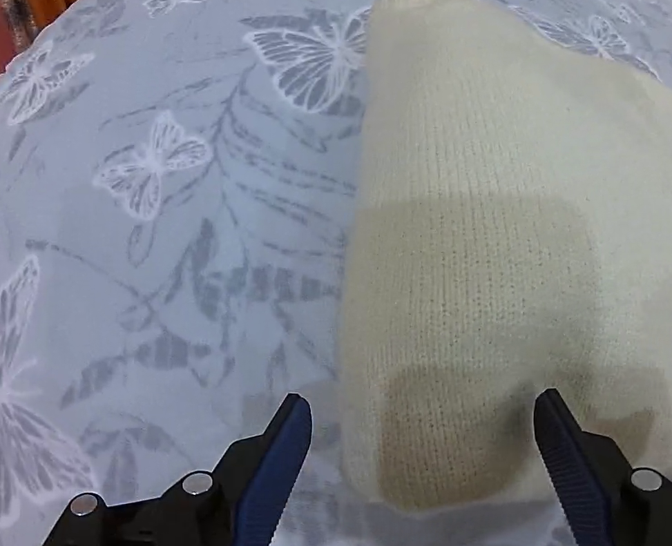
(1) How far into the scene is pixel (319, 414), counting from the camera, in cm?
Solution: 16.7 cm.
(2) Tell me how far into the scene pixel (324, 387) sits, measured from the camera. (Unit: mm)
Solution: 172 mm.
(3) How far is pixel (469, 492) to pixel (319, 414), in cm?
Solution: 7.4 cm.
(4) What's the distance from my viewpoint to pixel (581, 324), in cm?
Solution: 11.1 cm.
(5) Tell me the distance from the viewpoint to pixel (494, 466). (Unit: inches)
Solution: 4.2 in.
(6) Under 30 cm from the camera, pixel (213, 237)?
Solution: Yes.
